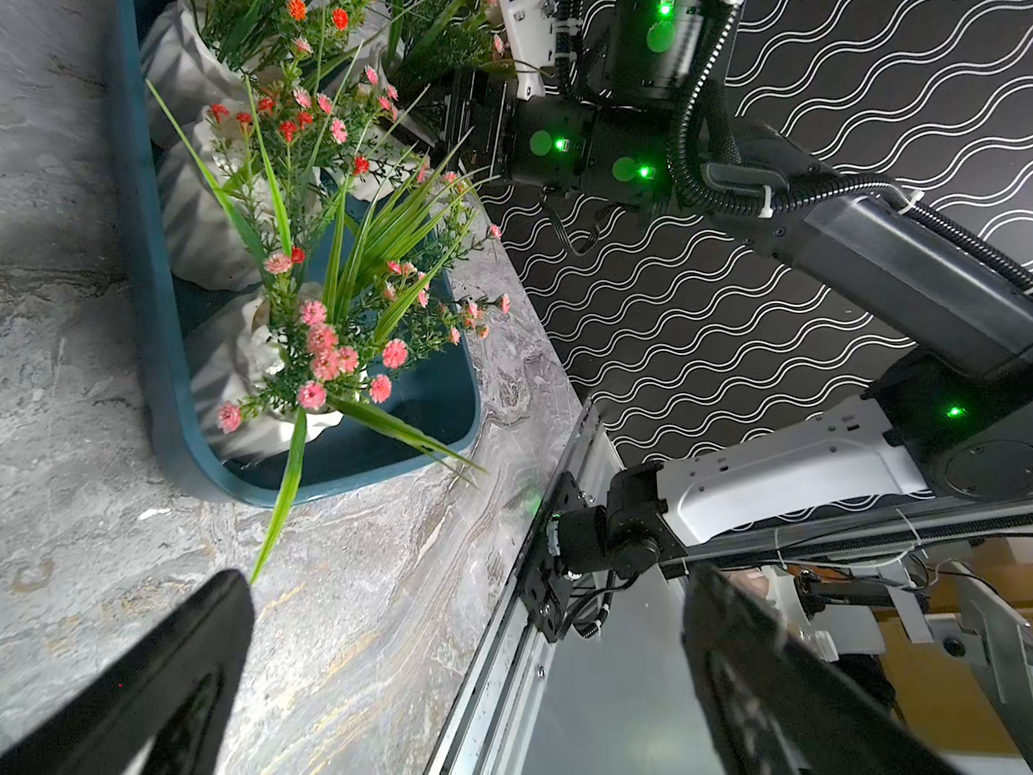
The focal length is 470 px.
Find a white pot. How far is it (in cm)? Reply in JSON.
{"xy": [231, 346], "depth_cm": 24.3}
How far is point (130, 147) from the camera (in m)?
0.24
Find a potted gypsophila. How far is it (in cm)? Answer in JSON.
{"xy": [217, 39], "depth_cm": 29.9}
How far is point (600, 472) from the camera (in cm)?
74.8
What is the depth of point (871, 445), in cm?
35.4
